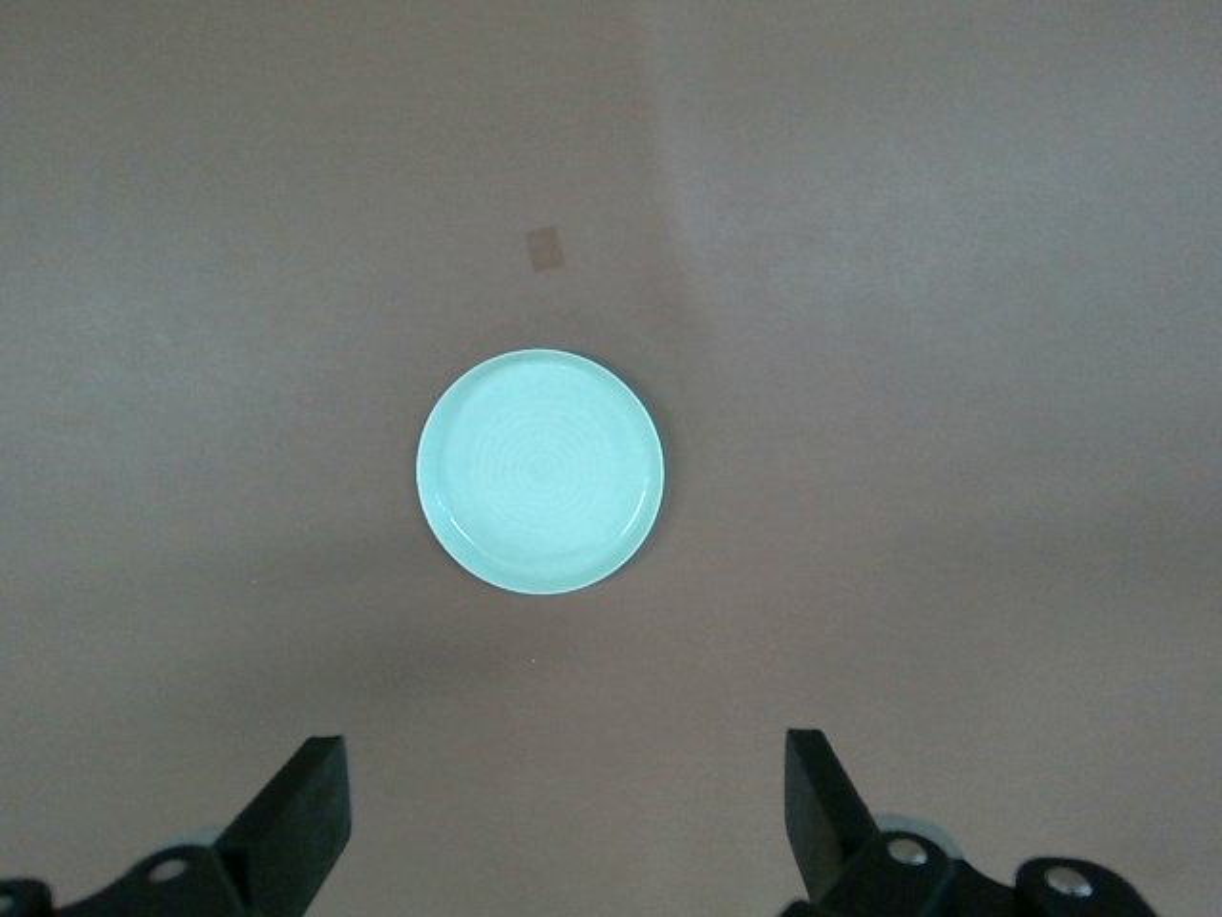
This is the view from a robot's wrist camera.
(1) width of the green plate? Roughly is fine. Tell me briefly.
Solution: Around 19cm, I'd say.
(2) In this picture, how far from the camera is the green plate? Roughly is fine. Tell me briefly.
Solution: Approximately 57cm.
